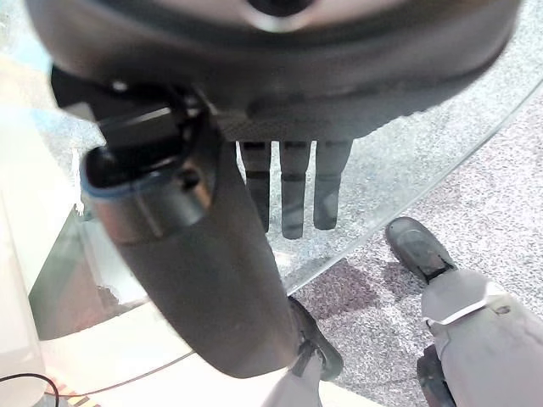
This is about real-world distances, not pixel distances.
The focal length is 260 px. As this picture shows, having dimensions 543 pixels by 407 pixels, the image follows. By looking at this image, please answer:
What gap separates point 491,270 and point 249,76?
0.636m

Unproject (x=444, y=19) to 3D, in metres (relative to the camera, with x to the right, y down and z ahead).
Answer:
(0.026, -0.029, 0.038)

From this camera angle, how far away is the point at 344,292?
576mm

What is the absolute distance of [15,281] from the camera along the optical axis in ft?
1.039

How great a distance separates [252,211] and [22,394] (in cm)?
41.0

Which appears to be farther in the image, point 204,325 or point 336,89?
point 204,325

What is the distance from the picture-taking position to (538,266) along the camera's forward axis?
472 mm

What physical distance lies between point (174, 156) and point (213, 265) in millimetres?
32

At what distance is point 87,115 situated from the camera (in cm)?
5.6

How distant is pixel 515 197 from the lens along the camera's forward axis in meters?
0.483

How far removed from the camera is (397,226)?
53.5 cm

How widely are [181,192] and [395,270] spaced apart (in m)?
0.573

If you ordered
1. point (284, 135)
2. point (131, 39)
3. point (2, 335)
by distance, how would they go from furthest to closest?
point (2, 335), point (284, 135), point (131, 39)

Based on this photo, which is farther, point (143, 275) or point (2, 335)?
point (2, 335)

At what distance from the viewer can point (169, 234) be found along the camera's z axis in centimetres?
6.5

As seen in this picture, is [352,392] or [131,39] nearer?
[131,39]

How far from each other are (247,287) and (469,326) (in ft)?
0.819

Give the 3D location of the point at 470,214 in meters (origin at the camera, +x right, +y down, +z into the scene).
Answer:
(0.393, 0.005, 0.505)

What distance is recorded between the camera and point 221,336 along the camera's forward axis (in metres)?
0.089

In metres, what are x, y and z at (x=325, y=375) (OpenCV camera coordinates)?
(0.123, 0.370, 0.579)

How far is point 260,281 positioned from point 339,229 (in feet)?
1.705

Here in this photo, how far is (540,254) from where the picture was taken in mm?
470

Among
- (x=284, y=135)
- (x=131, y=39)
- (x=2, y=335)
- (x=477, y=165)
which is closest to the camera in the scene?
(x=131, y=39)
